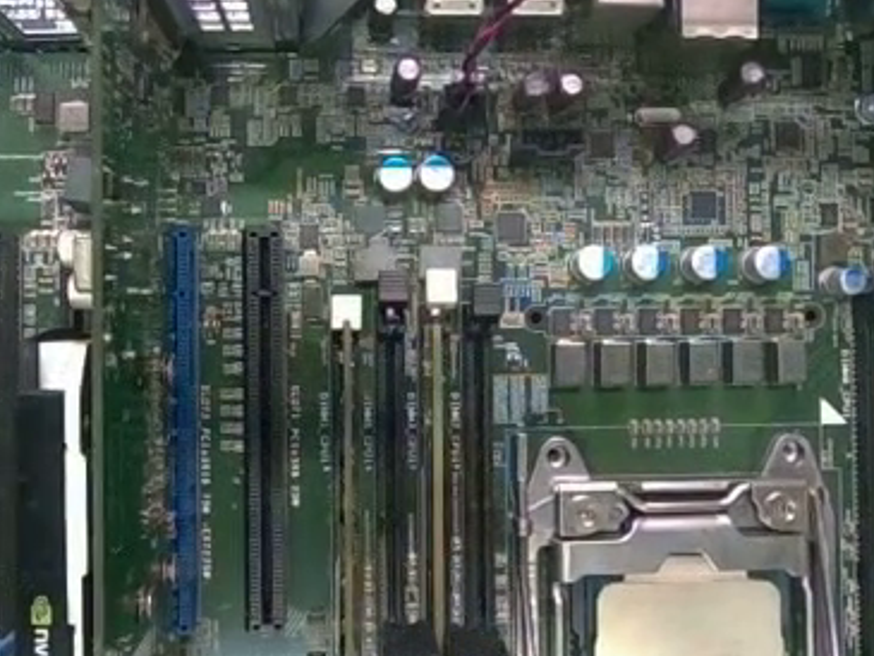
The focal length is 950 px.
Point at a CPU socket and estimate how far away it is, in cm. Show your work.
Pixel: (695, 652)
Edges: (513, 610), (838, 606)
Size in the image = √((838 - 513)² + (610 - 606)²) = 325 px
Physical size ≈ 7.6 cm
Depth = focal length × physical size / size in the image = 950 × 7.6 / 325 = 22.2 cm
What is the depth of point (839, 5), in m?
0.226
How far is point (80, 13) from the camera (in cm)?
15.5
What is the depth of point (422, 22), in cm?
21.6
